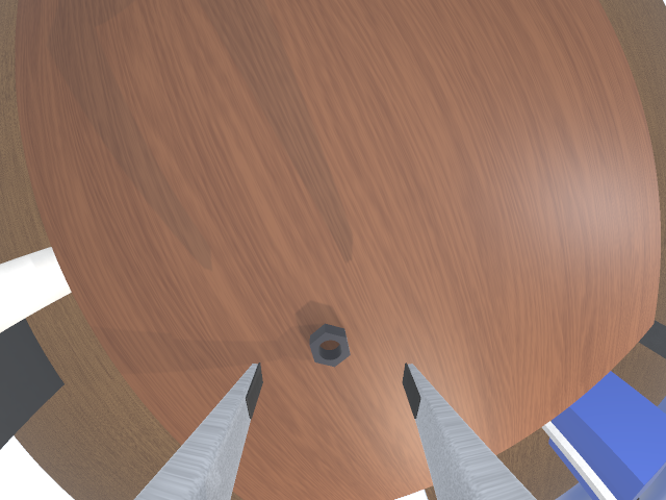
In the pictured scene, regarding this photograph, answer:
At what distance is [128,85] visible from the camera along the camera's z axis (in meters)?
0.154

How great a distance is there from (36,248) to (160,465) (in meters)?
1.583

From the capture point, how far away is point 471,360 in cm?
21.8

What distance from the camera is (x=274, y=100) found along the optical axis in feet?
0.547

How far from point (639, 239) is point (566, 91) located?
20.8 cm

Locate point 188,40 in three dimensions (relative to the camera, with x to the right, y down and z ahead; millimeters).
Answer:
(-103, -150, 151)

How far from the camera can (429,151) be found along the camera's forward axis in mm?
179

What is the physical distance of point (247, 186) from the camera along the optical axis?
17.8cm

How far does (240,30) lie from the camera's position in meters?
0.153

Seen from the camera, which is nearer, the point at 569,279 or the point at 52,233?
the point at 52,233

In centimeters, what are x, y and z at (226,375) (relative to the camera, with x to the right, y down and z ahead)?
(-8.6, 10.1, 20.8)

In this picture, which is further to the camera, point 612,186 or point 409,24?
point 612,186

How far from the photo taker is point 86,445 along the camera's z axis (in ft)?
4.334

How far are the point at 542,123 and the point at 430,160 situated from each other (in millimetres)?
114

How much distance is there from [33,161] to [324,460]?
16.00 inches

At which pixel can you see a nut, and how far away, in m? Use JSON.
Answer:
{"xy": [329, 354], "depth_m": 0.200}

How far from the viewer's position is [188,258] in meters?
0.186
